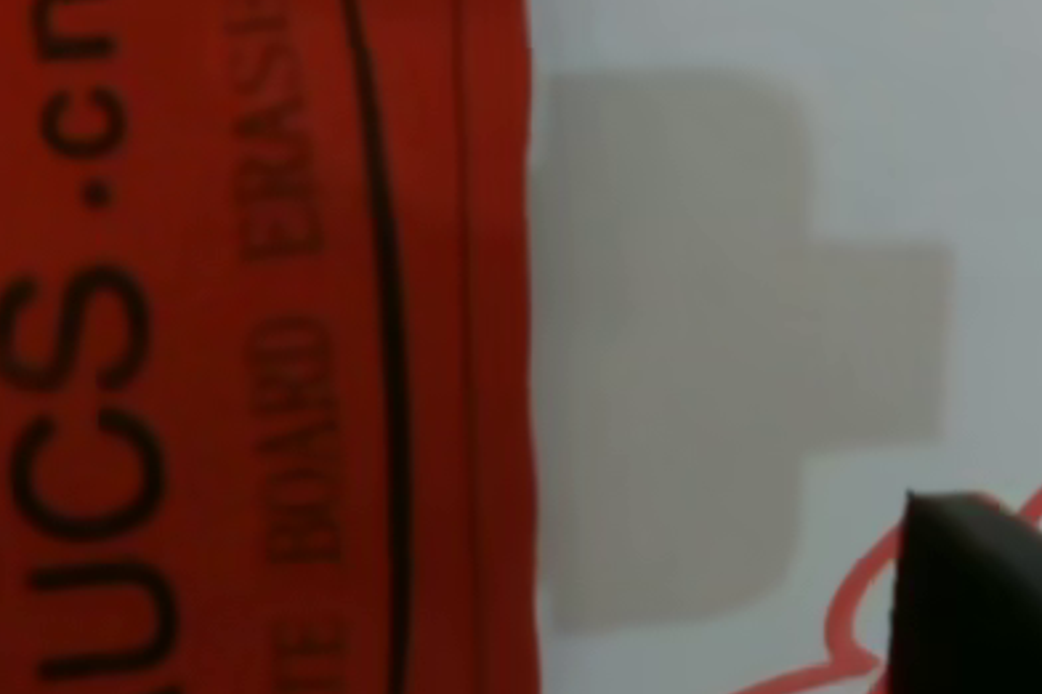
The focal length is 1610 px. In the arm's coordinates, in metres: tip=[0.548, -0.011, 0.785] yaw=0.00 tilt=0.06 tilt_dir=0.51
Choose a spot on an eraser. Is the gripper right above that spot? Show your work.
Eraser: at (158, 285)
Going straight down, the gripper lands at: (305, 517)
Gap right in the picture ≈ -0.011 m
Gap up in the picture ≈ 0.019 m
Picture right, in the arm's axes = (cos(yaw), sin(yaw)) = (cos(0.00), sin(0.00)) = (1.000, 0.000)
Picture up, in the arm's axes = (-sin(yaw), cos(yaw)) = (0.000, 1.000)
Move = gap right * picture right + gap up * picture up = -0.011 * (1.000, 0.000) + 0.019 * (0.000, 1.000) = (-0.011, 0.019) m
New position = tip + move = (0.548, -0.011) + (-0.011, 0.019) = (0.537, 0.008) m
Distance to move = sqrt((-0.011)^2 + 0.019^2) = 0.022 m
Lined up (within 0.02 m)? 0.022 >= 0.02, so no
